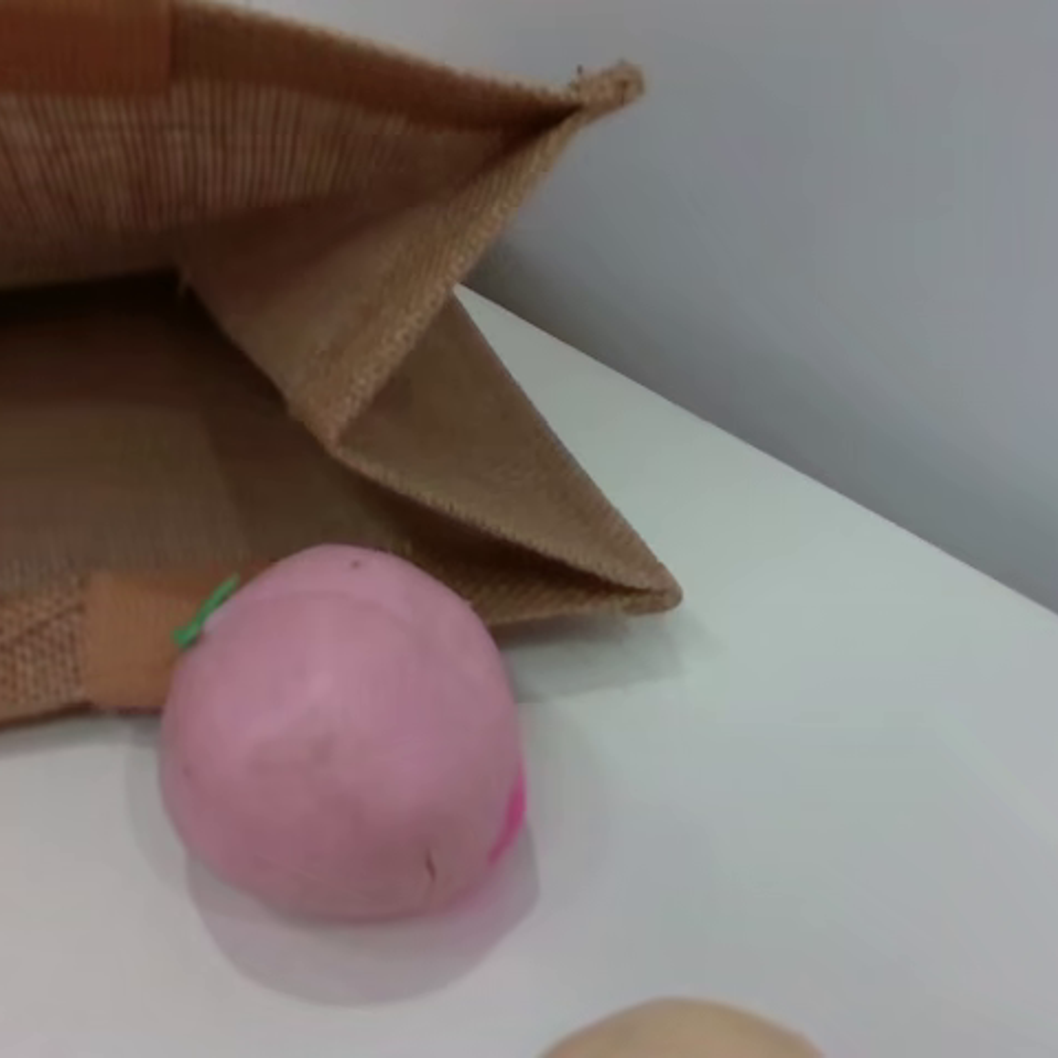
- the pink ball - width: 6 centimeters
